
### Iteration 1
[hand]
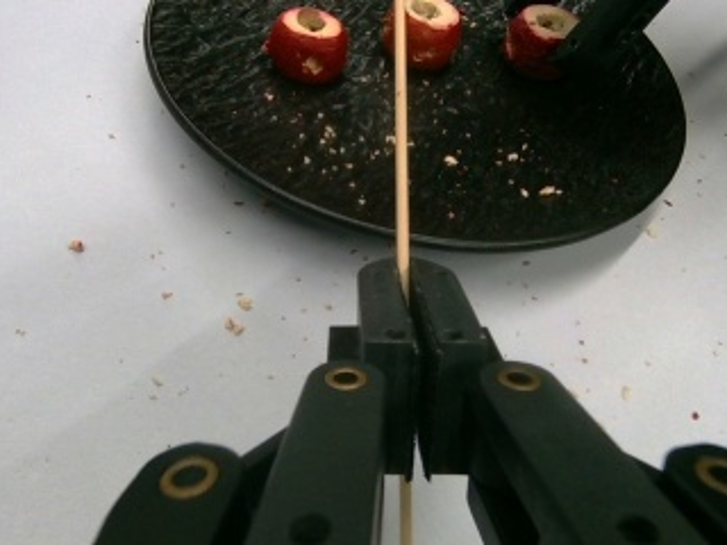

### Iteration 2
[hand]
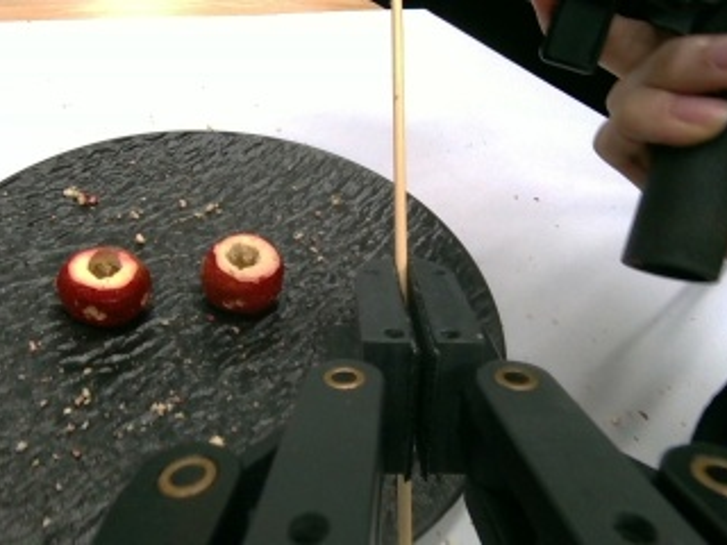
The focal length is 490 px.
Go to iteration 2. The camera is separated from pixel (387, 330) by 3 in.
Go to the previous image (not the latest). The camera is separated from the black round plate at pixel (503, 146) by 7 in.
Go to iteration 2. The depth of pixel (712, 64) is 5 in.
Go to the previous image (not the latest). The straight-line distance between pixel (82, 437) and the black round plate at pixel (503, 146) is 6 in.
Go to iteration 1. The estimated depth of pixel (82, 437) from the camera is 5 in.
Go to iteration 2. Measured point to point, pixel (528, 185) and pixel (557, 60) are 7 in apart.
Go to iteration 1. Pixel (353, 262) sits 6 in from the camera.
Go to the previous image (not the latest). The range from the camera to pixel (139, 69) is 8 in.
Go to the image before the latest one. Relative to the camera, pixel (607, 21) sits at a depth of 7 in.
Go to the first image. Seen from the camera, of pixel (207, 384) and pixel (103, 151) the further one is pixel (103, 151).
